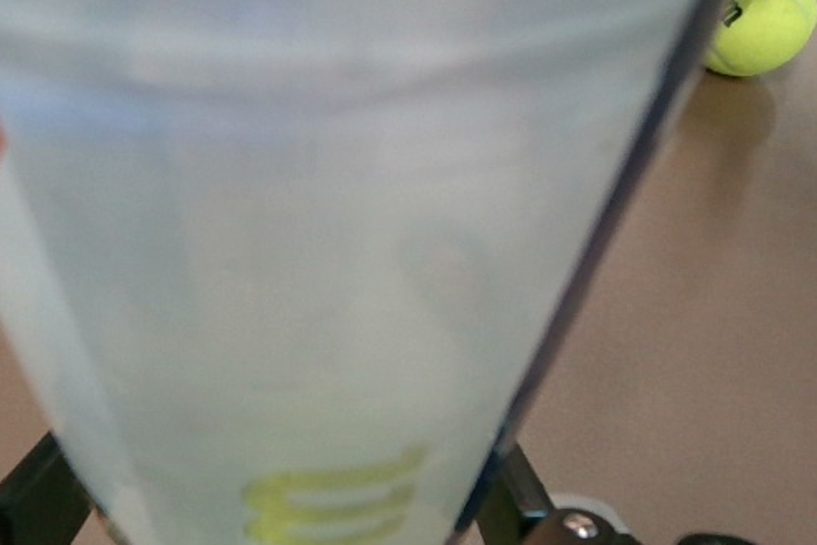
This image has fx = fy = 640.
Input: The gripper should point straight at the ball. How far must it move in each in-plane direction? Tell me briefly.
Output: Move 10.6 inches right and 6.0 inches up.
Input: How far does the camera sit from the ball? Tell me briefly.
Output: The camera is 14.5 inches from the ball.
